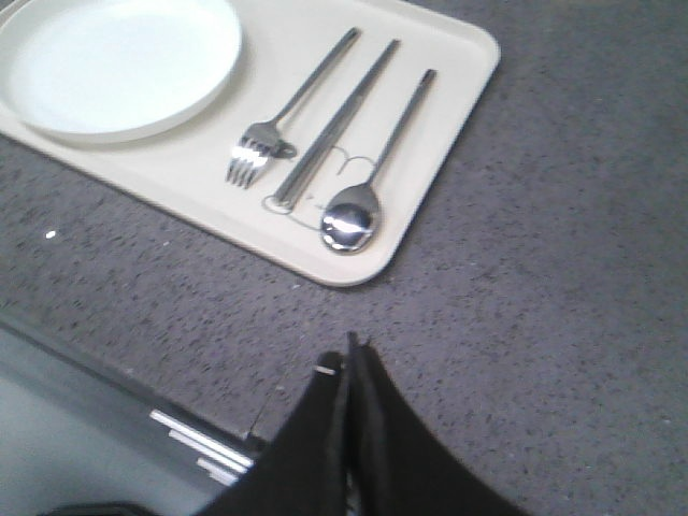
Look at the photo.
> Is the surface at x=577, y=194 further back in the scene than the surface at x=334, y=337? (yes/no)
yes
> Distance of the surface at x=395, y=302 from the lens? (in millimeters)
320 millimeters
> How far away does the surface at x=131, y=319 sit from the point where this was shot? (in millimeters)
309 millimeters
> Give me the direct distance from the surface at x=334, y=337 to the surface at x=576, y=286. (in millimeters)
154 millimeters
